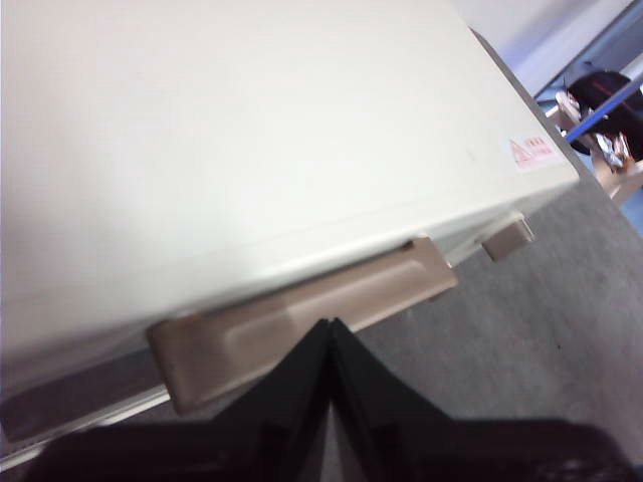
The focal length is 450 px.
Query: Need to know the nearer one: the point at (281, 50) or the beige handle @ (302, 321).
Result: That's the beige handle @ (302, 321).
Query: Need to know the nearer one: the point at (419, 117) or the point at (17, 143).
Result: That's the point at (17, 143).
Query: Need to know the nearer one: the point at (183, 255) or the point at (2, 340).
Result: That's the point at (2, 340).
